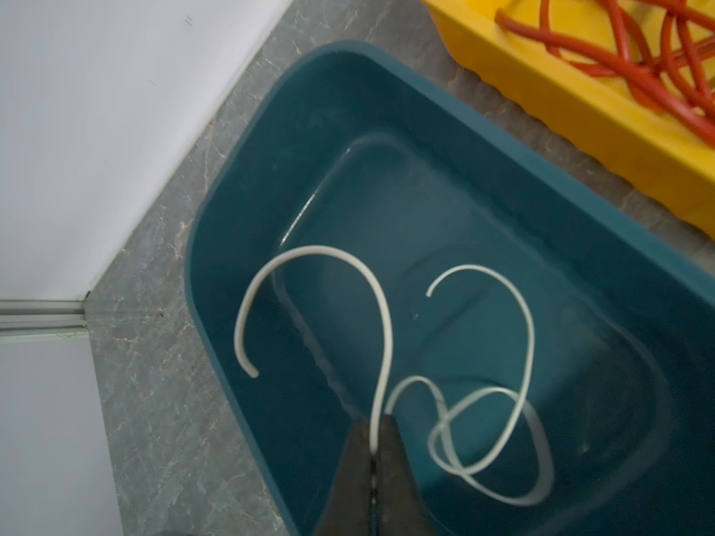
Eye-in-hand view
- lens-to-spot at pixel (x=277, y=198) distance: 8.1 inches
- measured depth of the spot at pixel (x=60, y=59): 9.9 inches
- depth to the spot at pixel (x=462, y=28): 4.6 inches
